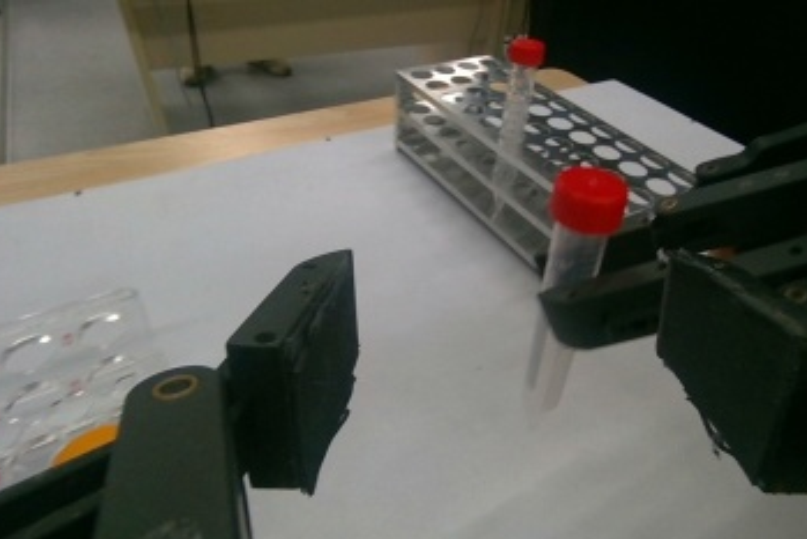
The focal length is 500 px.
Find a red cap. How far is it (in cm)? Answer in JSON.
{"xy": [588, 202], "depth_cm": 13.6}
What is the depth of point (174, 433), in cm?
6.0
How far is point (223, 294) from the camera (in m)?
0.312
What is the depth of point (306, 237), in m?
0.361
